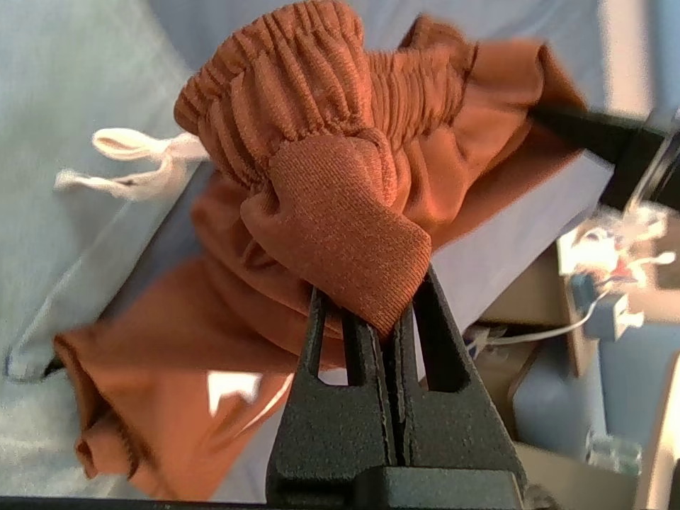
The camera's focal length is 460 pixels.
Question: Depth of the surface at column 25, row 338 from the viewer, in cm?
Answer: About 23.4 centimetres.

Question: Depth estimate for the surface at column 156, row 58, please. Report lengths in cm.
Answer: About 31.3 centimetres.

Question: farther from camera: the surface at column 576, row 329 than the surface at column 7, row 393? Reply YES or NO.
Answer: YES.

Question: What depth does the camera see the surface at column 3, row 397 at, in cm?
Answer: About 22.5 centimetres.

